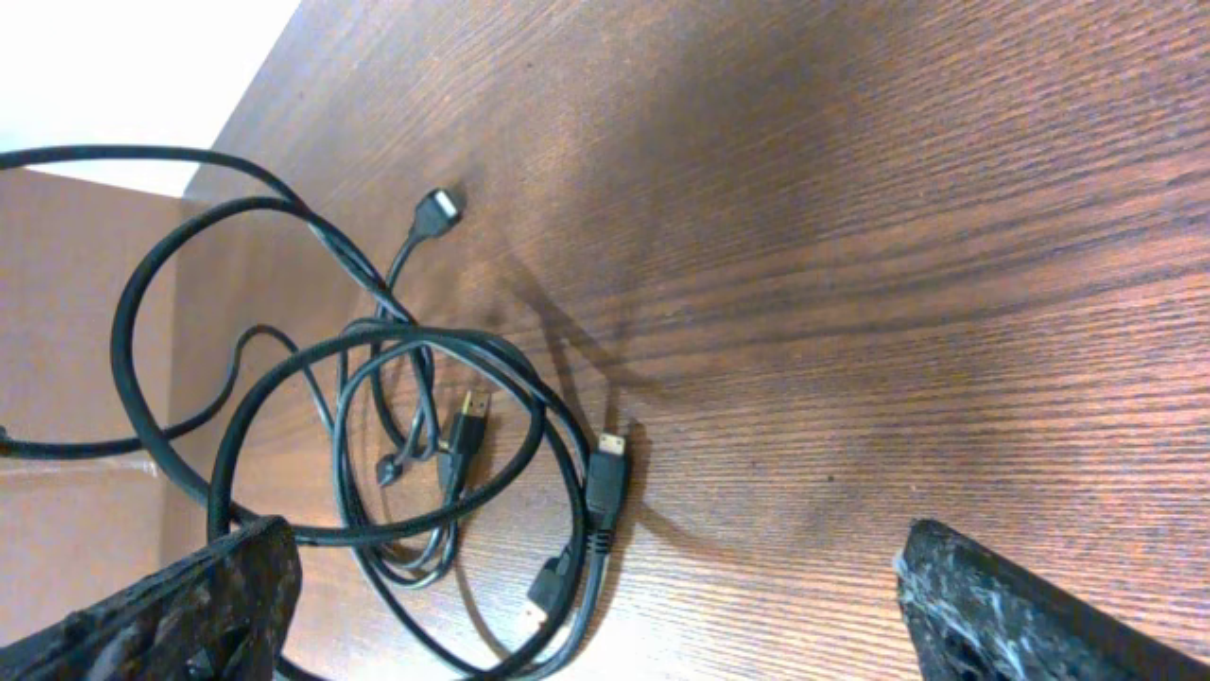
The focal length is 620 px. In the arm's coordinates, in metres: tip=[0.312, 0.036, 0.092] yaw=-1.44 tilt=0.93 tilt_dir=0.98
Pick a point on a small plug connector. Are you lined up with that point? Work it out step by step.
Small plug connector: at (439, 214)
Going straight down, the gripper lands at: (871, 502)
Error right in the picture ~ -0.222 m
Error up in the picture ~ 0.132 m
Picture right, in the arm's axes = (cos(yaw), sin(yaw)) = (cos(-1.44), sin(-1.44)) = (0.130, -0.991)
Picture up, in the arm's axes = (-sin(yaw), cos(yaw)) = (0.991, 0.130)
Move = error right * picture right + error up * picture up = -0.222 * (0.130, -0.991) + 0.132 * (0.991, 0.130) = (0.102, 0.237) m
Goal = tip + move = (0.312, 0.036) + (0.102, 0.237) = (0.414, 0.273) m
Distance to move = sqrt(0.102**2 + 0.237**2) = 0.258 m
Lined up (within 0.02 m)? 0.258 >= 0.02, so no
